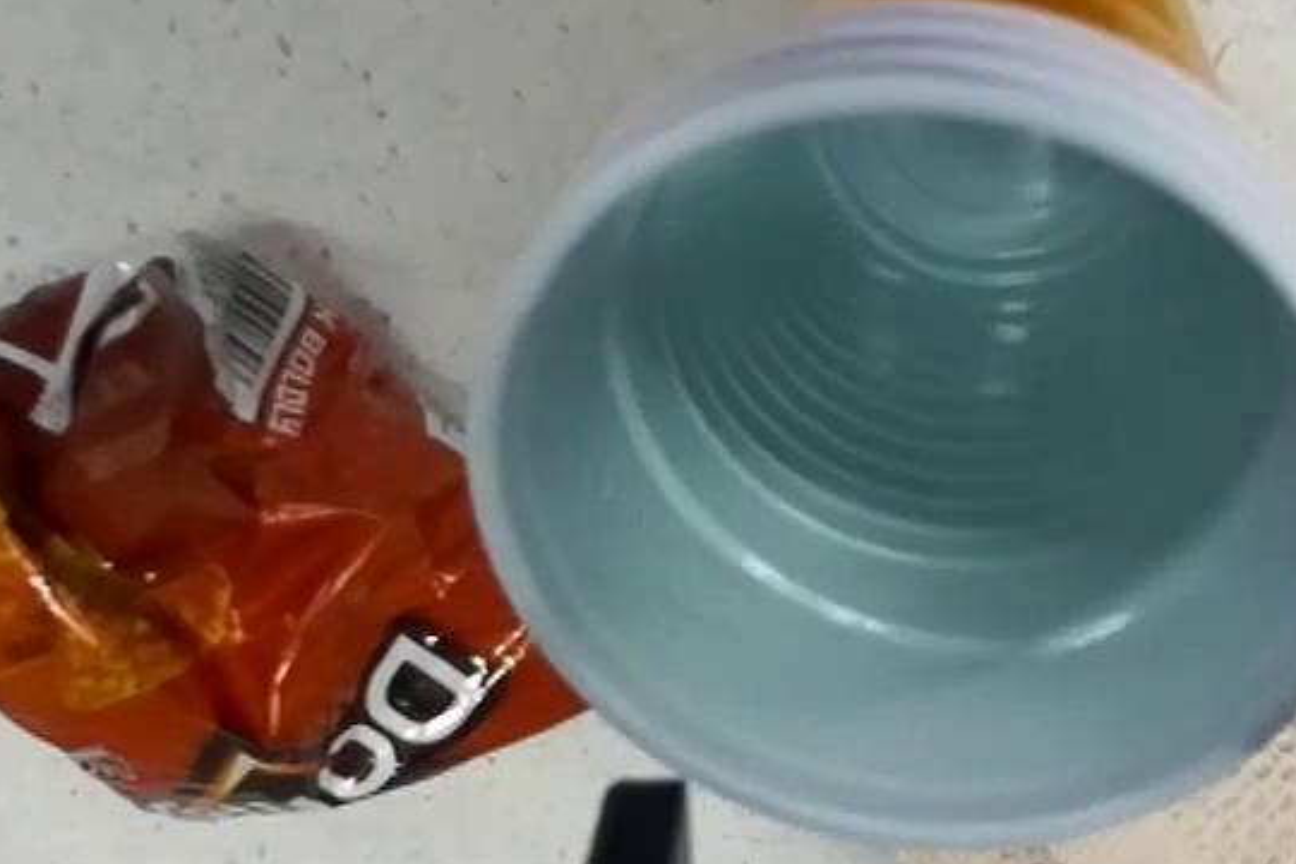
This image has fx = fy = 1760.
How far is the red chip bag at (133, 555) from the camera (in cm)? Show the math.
True size ≈ 9.6 cm
Edges: (9, 306), (261, 810)
Apparent size = √((261 − 9)² + (810 − 306)²) = 563 px
Distance = focal length × true size / apparent size = 1760 × 9.6 / 563 = 30.0 cm
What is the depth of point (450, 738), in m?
0.331
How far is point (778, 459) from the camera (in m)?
0.234
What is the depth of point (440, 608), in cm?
31.6
